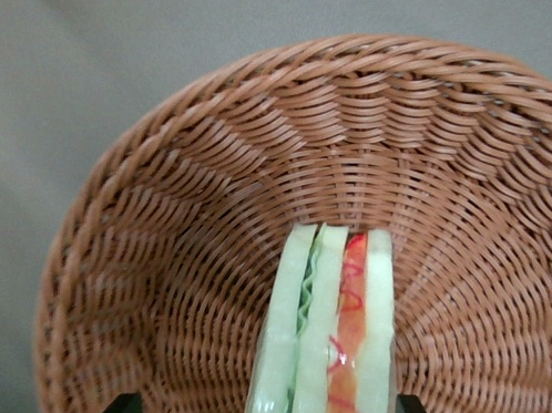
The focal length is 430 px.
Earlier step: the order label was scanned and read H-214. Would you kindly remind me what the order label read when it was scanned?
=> The order label read H-214.
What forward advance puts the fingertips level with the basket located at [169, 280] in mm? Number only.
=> 74
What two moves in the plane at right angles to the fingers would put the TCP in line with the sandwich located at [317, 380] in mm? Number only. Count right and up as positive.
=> [17, 10]
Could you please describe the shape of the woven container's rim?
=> Rounded, like a circle or oval.
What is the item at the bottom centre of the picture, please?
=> It is a sandwich, or something made to look like one.
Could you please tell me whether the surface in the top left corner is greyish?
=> Yes, the surface there is greyish.
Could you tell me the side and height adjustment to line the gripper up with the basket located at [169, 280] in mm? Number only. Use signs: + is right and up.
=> [-60, 32]
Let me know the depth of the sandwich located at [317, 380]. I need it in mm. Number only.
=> 160
